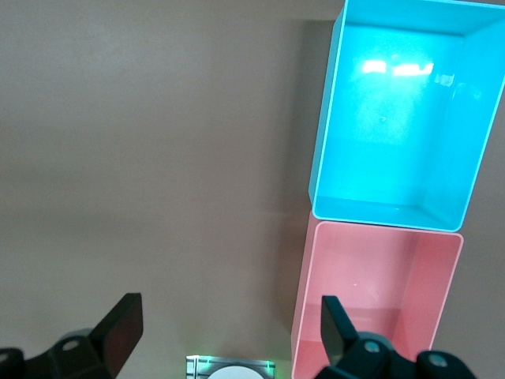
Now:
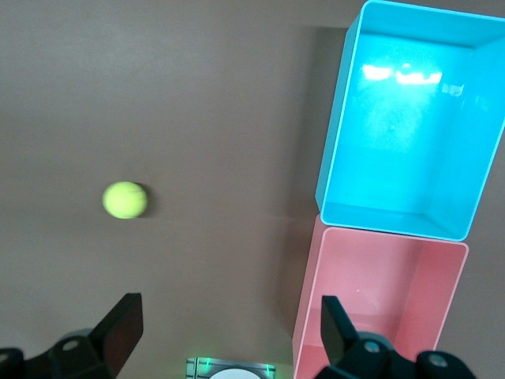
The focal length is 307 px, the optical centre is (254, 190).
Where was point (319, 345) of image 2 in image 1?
[318, 340]
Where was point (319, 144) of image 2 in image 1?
[310, 138]
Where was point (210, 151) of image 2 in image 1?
[201, 149]
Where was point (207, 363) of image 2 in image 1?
[207, 361]
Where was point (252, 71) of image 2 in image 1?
[240, 67]
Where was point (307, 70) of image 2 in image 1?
[295, 64]
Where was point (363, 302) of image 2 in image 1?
[360, 295]
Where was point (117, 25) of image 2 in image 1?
[103, 25]
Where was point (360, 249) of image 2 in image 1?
[355, 242]
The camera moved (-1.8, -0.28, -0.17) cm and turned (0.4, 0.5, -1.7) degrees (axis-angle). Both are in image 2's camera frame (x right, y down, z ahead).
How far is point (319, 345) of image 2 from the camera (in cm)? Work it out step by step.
In image 1: (318, 340)
Lens distortion: small
Without the rotation = (318, 340) rotated by (-0.4, -0.5, 1.7) degrees = (311, 344)
Disparity in x = 311 - 319 = -8 px, too small to triangulate
Estimated depth: about 65.6 cm
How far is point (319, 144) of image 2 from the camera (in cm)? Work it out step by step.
In image 1: (310, 138)
Lens distortion: small
Without the rotation = (310, 138) rotated by (-0.4, -0.5, 1.7) degrees = (309, 142)
Disparity in x = 309 - 319 = -10 px
Pixels from centre = 309 - 254 = 55 px
Depth = (focal length * move right - pixels from centre * move ahead) / disparity = (307 * (-1.8) - 55 * (-0.17)) / (-10) = (-552.6 - (-9.35)) / (-10) = -543.25 / (-10) = 54.3 cm
